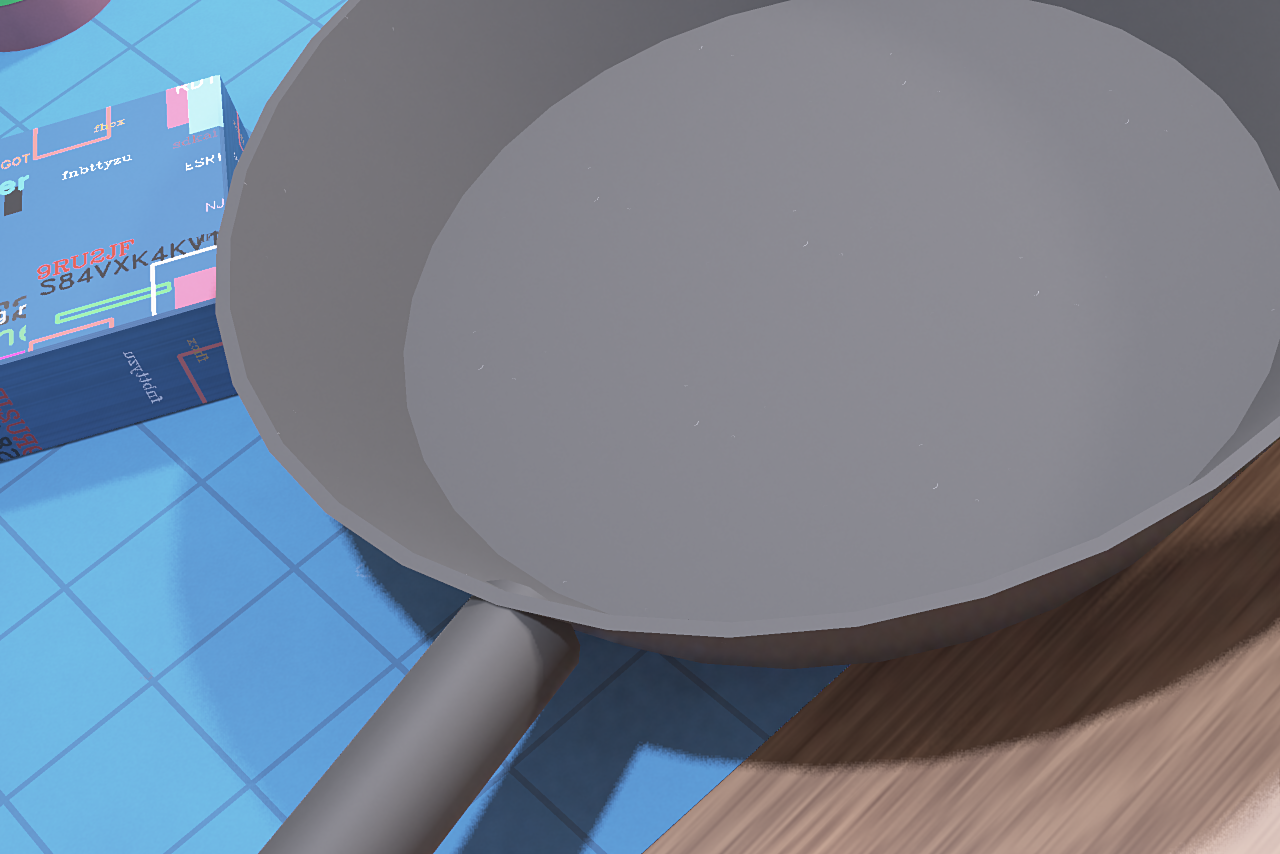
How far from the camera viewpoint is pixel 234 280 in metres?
0.445

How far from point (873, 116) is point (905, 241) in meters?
0.041

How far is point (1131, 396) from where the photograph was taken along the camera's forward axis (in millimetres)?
427

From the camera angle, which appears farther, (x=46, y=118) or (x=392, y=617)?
(x=46, y=118)

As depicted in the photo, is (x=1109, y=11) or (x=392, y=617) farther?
(x=1109, y=11)

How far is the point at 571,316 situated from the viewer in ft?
1.558

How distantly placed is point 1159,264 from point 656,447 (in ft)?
0.353

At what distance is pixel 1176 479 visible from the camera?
0.412m

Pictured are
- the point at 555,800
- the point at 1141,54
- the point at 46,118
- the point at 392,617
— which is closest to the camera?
the point at 555,800

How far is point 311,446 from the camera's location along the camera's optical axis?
420 millimetres

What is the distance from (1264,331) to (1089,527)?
2.25 inches

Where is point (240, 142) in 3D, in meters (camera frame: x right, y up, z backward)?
(-0.093, 0.066, -0.520)

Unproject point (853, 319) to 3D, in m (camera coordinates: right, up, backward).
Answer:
(0.044, 0.022, -0.456)

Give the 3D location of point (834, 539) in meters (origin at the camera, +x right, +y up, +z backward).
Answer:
(0.037, -0.021, -0.421)

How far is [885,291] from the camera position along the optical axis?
46.0cm

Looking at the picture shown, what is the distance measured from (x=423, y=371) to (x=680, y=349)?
0.056 m

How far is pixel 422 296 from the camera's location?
48.9 centimetres

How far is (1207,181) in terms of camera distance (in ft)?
1.508

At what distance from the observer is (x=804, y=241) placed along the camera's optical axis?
0.474 metres

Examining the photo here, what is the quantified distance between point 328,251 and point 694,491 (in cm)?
10.0

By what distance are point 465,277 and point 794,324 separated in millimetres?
78

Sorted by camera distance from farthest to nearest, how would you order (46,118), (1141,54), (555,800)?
1. (46,118)
2. (1141,54)
3. (555,800)
